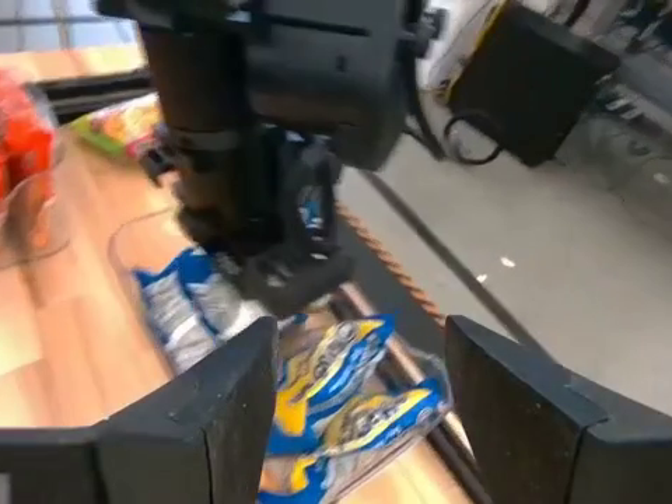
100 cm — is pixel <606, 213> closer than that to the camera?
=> No
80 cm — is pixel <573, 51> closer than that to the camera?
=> No
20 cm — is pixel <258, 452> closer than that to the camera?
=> Yes
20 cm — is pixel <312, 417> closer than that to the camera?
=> No
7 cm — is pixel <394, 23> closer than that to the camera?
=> No
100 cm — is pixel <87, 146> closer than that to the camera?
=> Yes
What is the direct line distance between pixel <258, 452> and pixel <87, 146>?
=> 57.6 cm
